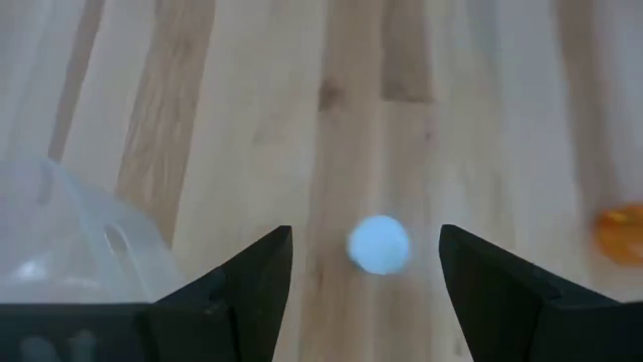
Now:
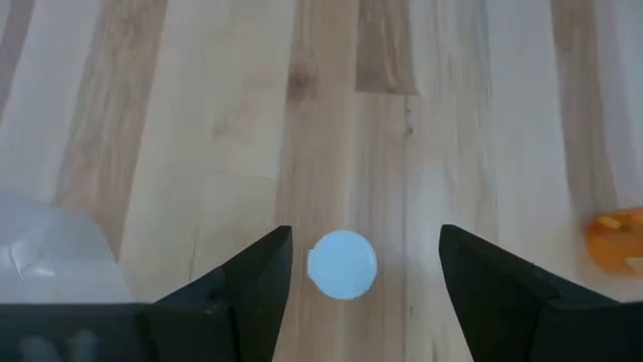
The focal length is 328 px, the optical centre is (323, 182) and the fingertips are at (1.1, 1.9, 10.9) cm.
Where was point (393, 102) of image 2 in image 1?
[414, 109]
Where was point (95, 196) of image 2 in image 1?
[151, 197]
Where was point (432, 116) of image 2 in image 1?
[448, 121]
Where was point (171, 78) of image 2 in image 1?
[216, 90]
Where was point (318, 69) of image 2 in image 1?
[346, 82]
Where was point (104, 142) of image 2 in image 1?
[158, 147]
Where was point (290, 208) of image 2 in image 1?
[323, 207]
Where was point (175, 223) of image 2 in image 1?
[221, 221]
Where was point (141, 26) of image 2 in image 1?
[190, 43]
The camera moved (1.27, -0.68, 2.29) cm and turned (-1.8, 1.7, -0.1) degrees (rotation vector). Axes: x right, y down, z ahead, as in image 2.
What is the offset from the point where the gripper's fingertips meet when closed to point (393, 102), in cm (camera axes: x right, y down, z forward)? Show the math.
In image 1: (414, 109)
Lens distortion: small, but there's too little parallax to triangulate reliably
Estimated depth ≈ 21.0 cm
Right of the camera = (x - centre x) * depth / focal length = (393 - 323) * 21.0 / 328 = 4.5 cm
Down from the camera = (y - centre y) * depth / focal length = (102 - 182) * 21.0 / 328 = -5.1 cm
Offset = (right, down, depth) - fingertips = (4.5, -5.1, 21.0) - (1.1, 1.9, 10.9) = (3.4, -7.0, 10.1) cm
Between the fingers? no
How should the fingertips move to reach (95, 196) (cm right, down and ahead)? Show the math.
In image 1: (151, 197)
Lens distortion: small
With the camera's turn undone = (151, 197) rotated by (1.8, -1.7, 0.1) degrees = (139, 187)
Parallax in x = 139 - 95 = 44 px
Pixels from centre = 139 - 323 = -184 px
Depth = (focal length * move right - pixels from centre * move ahead) / parallax = (328 * 1.27 - (-184) * 2.29) / 44 = (416.56 - (-421.36)) / 44 = 837.92 / 44 = 19.0 cm
Right of the camera ≈ -13.4 cm
Down from the camera ≈ 0.8 cm
Offset = (right, down, depth) - fingertips = (-13.4, 0.8, 19.0) - (1.1, 1.9, 10.9) = (-14.5, -1.1, 8.1) cm
Between the fingers? no
